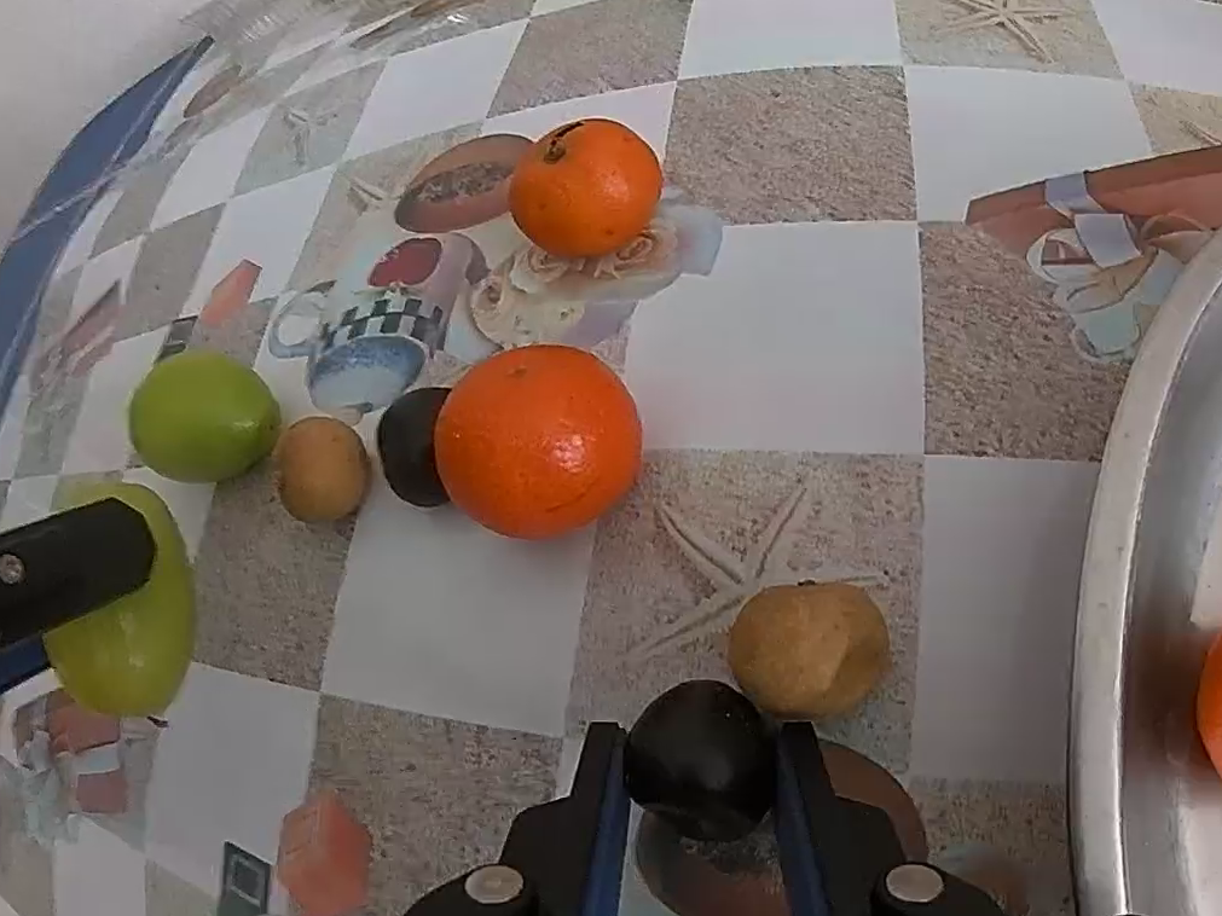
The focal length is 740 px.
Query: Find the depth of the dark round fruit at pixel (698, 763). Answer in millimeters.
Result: 111 millimeters
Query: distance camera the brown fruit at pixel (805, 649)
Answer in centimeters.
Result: 11.3 centimeters
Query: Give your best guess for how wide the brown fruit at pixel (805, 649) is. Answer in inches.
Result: 1.0 inches
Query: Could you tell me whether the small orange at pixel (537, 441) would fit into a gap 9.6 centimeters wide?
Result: yep
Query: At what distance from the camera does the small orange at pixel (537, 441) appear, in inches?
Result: 5.0 inches
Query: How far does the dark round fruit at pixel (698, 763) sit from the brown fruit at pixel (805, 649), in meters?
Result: 0.024 meters
